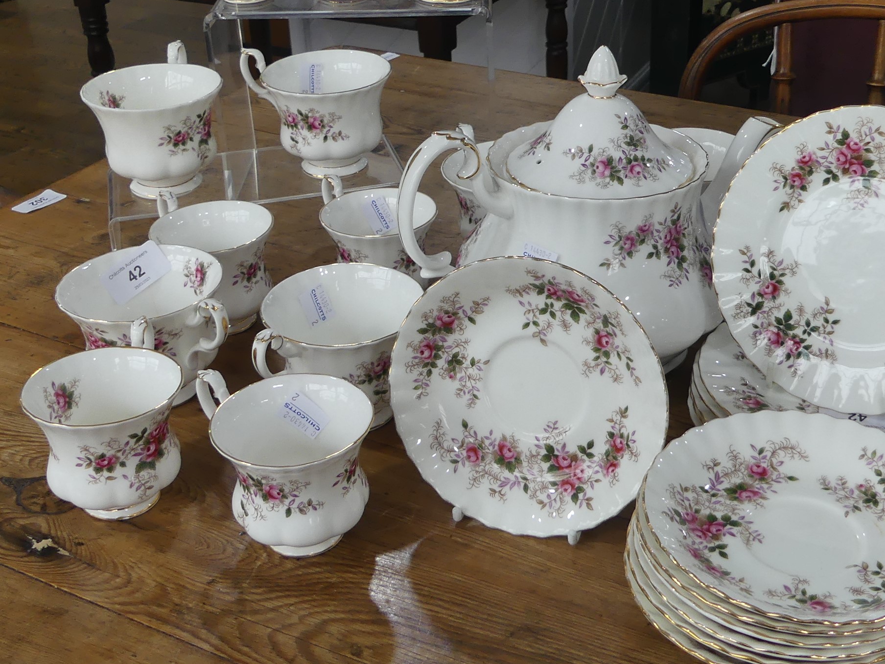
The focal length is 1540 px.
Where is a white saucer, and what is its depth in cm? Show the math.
Position in the image: (527, 397)
Opposite edges: (430, 288), (625, 503)
Span in pixels = √((625 − 430)² + (503 − 288)²) = 290 px
True span ≈ 14.0 cm
Distance from the camera = focal length × true span / span in pixels = 1540 × 14.0 / 290 = 74.3 cm
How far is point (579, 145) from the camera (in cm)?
76.7
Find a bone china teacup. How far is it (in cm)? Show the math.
Position in the image: (291, 457)
Opposite edges: (260, 382), (329, 547)
Span in pixels = √((329 − 260)² + (547 − 382)²) = 179 px
True span ≈ 8.4 cm
Distance from the camera = focal length × true span / span in pixels = 1540 × 8.4 / 179 = 72.3 cm
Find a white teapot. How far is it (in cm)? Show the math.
Position in the image: (594, 203)
Opposite edges: (419, 147), (710, 241)
Span in pixels = √((710 − 419)² + (241 − 147)²) = 306 px
True span ≈ 15.3 cm
Distance from the camera = focal length × true span / span in pixels = 1540 × 15.3 / 306 = 77.0 cm
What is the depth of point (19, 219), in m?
1.02
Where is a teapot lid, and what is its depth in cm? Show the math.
Position in the image: (599, 145)
Opposite edges: (516, 147), (688, 157)
Span in pixels = √((688 − 516)² + (157 − 147)²) = 172 px
True span ≈ 8.7 cm
Distance from the camera = focal length × true span / span in pixels = 1540 × 8.7 / 172 = 77.9 cm
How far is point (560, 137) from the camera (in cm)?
77.5
